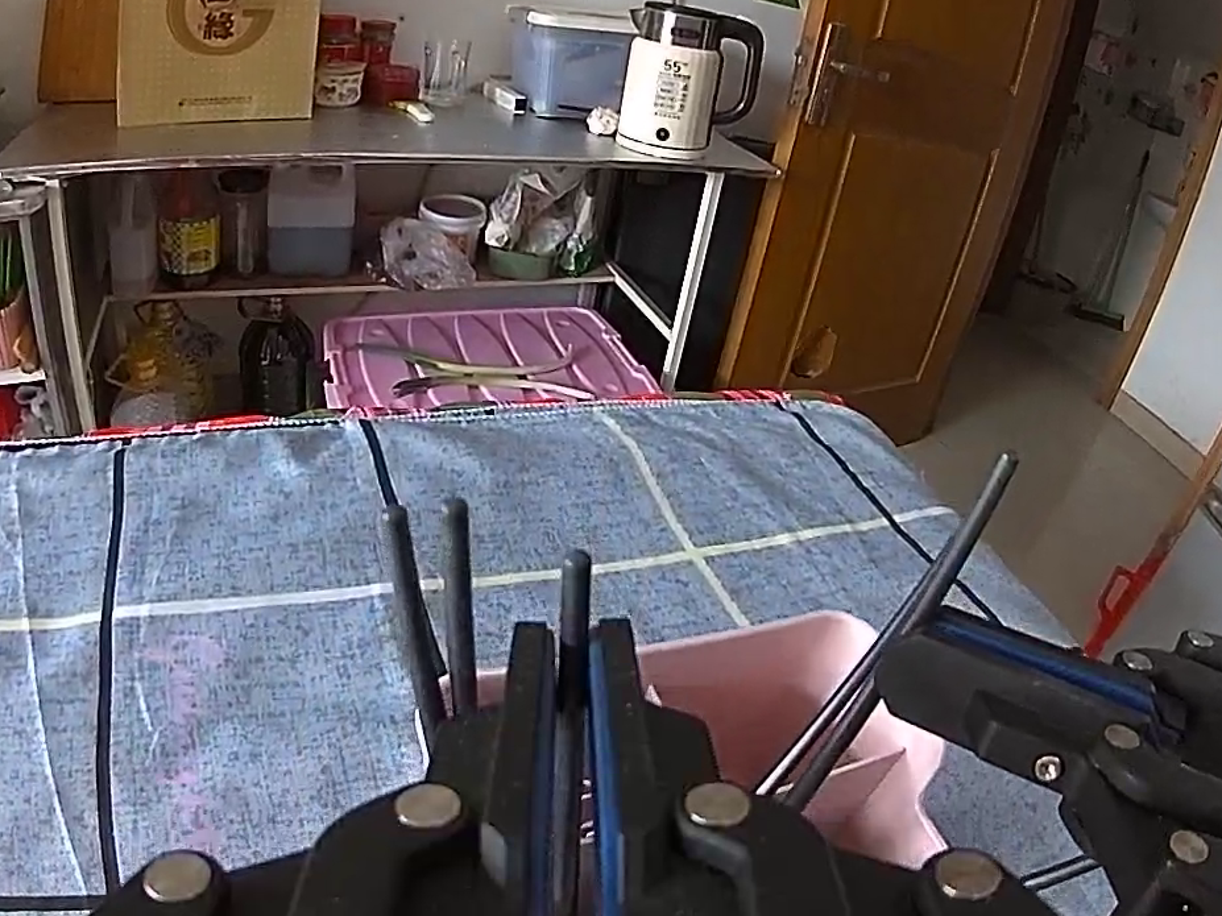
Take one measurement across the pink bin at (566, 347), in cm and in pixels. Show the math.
Real span ≈ 53.3 cm
Opposite edges: (327, 365), (627, 349)
Apparent span = √((627 - 327)² + (365 - 349)²) = 300 px
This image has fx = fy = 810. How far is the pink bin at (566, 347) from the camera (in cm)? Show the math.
Depth = focal length · real span / apparent span = 810 · 53.3 / 300 = 143.9 cm
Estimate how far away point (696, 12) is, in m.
1.093
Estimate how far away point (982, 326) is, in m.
2.890
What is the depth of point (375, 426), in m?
0.511
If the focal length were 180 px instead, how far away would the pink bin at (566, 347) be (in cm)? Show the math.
Depth = focal length · real span / apparent span = 180 · 53.3 / 300 = 32.0 cm
